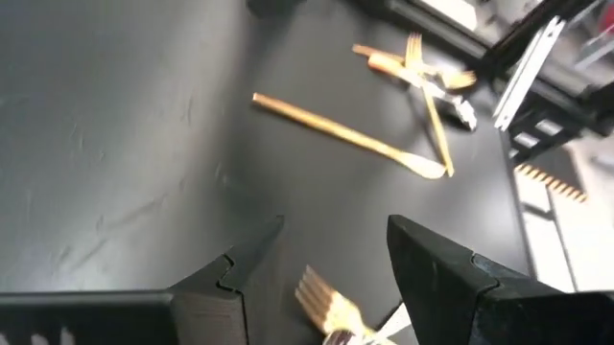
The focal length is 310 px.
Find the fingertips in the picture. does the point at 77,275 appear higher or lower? Lower.
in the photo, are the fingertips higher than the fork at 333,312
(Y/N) Y.
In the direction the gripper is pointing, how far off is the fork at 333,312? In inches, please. 2.9 in.
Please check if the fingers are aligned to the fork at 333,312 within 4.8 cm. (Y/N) N.
